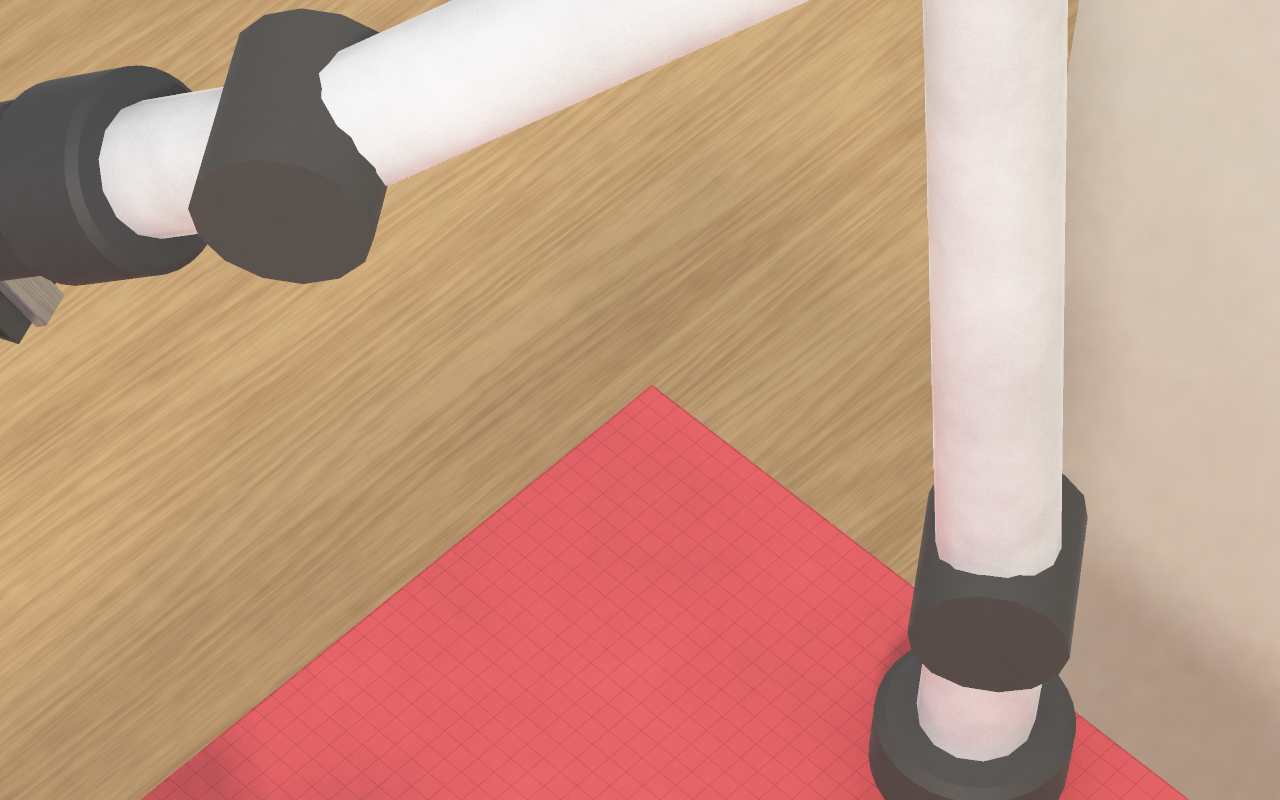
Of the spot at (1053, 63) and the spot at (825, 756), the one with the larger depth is the spot at (825, 756).
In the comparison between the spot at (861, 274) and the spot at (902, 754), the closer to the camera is the spot at (902, 754).
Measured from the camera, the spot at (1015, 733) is 5 feet away.
